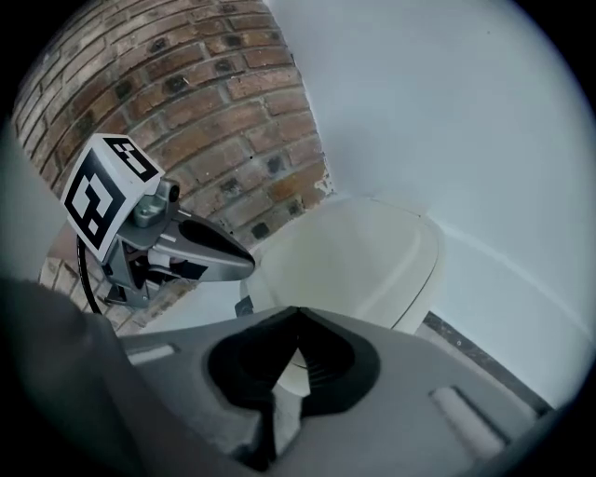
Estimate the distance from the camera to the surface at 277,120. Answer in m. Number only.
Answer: 0.253
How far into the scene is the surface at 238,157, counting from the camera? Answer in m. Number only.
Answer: 0.251
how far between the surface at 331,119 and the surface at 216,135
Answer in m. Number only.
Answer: 0.245
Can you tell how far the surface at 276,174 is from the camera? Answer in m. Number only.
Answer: 0.309
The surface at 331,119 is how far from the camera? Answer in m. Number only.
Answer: 0.256
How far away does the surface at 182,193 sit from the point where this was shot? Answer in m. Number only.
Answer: 0.220
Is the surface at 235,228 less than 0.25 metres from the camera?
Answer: Nope
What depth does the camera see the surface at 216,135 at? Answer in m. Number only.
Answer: 0.209
